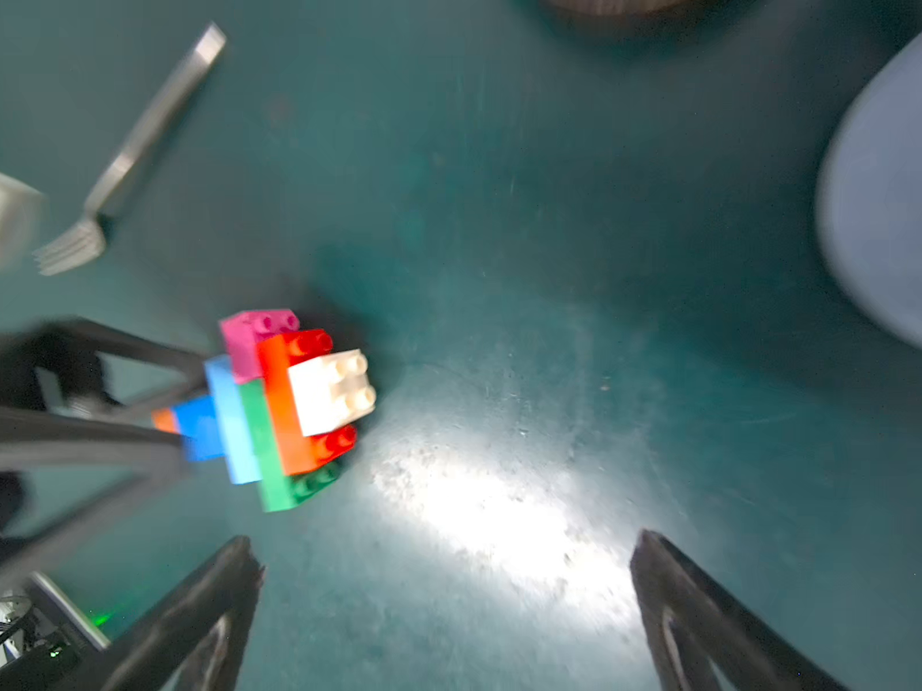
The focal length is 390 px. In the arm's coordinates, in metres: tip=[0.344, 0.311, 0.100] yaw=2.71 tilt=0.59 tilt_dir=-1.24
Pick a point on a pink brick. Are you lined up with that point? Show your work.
Pink brick: at (245, 329)
Spot straight below the gripper: (520, 447)
Offset right in the picture ≈ -0.117 m
Offset up in the picture ≈ 0.051 m
Picture right, in the arm's axes = (cos(yaw), sin(yaw)) = (cos(2.71), sin(2.71)) = (-0.908, 0.418)
Picture up, in the arm's axes = (-sin(yaw), cos(yaw)) = (-0.418, -0.908)
Move = offset right × picture right + offset up × picture up = -0.117 × (-0.908, 0.418) + 0.051 × (-0.418, -0.908) = (0.085, -0.095) m
Goal = tip + move = (0.344, 0.311) + (0.085, -0.095) = (0.429, 0.216) m
Length of the move = √(0.085² + (-0.095)²) = 0.127 m
Lined up (within 0.02 m)? 0.127 ≥ 0.02, so no
